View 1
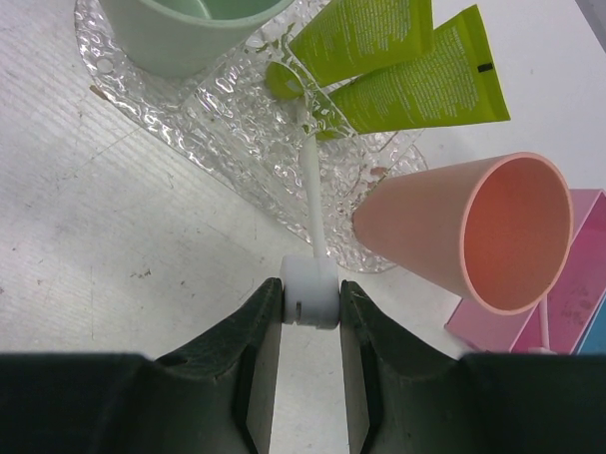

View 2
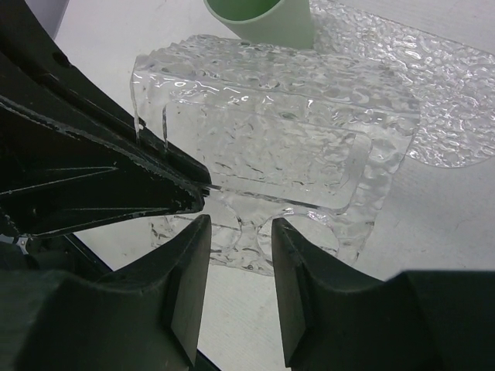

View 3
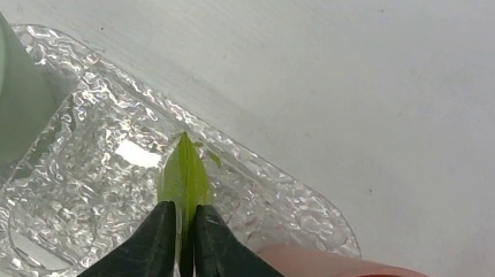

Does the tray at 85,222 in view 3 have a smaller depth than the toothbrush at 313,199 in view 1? no
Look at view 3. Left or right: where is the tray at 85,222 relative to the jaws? left
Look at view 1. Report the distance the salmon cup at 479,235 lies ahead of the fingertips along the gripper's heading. ~0.096 m
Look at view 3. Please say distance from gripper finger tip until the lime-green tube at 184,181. ~0.012 m
